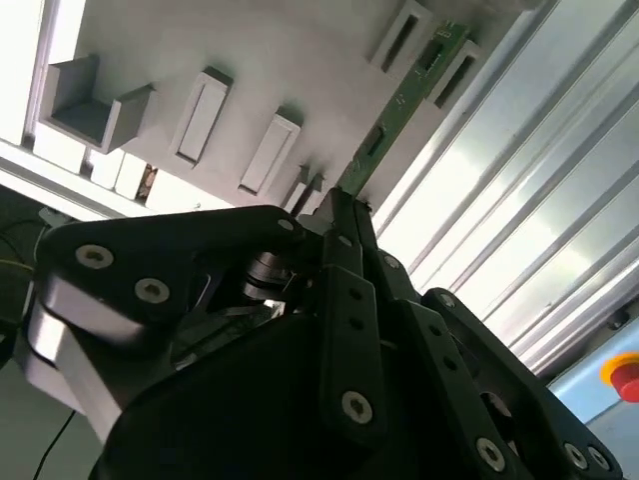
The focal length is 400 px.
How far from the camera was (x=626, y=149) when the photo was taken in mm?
249

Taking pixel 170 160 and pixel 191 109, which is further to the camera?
pixel 170 160

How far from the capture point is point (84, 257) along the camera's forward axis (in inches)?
2.88

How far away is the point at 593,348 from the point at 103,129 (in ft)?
1.248

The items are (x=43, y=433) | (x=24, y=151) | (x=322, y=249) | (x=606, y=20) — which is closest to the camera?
(x=322, y=249)

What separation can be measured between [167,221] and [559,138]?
250 millimetres

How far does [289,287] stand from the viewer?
0.115 metres

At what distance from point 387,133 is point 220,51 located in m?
0.117

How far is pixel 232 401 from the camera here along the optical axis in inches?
2.54

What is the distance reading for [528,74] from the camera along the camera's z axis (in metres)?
0.230

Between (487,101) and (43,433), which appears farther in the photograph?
(43,433)

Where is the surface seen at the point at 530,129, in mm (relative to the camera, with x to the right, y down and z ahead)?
(133, -67, 246)

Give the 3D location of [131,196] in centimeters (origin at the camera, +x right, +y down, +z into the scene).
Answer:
(-13.3, -2.9, 28.1)

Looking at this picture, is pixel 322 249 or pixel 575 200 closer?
pixel 322 249

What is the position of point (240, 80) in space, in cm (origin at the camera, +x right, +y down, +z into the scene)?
(-4.6, -9.1, 23.1)

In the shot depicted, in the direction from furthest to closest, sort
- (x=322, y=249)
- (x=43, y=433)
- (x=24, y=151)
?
(x=43, y=433) > (x=24, y=151) > (x=322, y=249)

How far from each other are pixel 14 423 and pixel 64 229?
173.3cm

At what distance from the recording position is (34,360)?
0.079m

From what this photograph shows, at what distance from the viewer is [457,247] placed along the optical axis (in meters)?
0.291

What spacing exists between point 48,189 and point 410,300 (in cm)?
28.3

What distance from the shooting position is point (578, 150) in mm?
251

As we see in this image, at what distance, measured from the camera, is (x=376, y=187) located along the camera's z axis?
26.2 cm

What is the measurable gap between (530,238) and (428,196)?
8.4 cm
